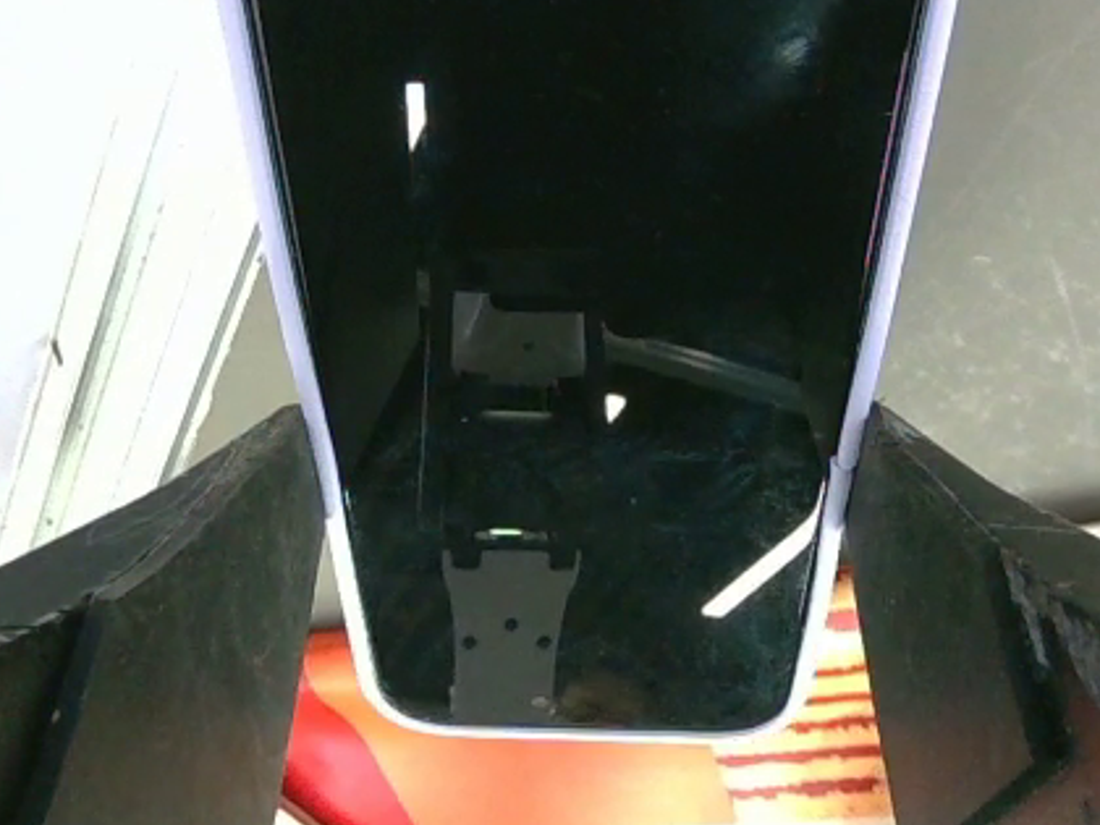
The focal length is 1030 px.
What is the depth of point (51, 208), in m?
0.26
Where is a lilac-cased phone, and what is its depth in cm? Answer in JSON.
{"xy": [577, 166], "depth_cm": 11.7}
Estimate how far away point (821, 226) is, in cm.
12.0
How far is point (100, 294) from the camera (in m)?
0.29
